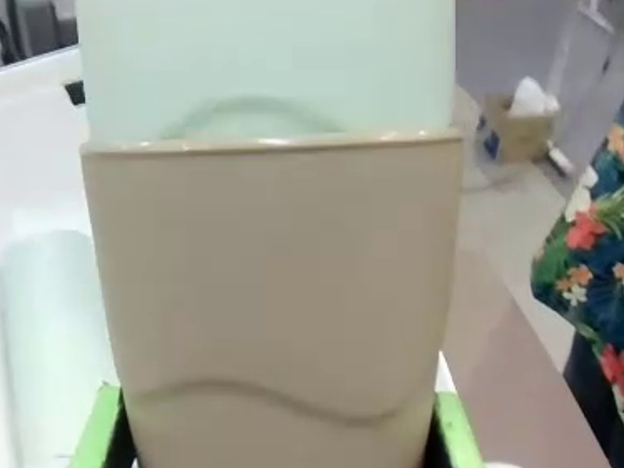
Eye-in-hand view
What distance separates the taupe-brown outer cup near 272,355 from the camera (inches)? Around 3.8 in.
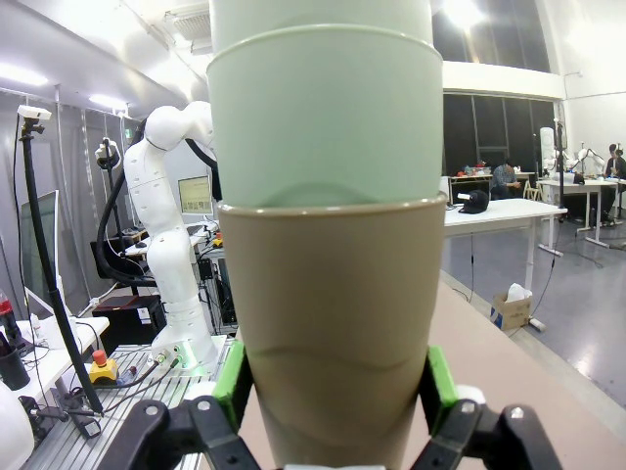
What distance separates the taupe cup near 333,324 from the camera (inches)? Around 3.8 in.
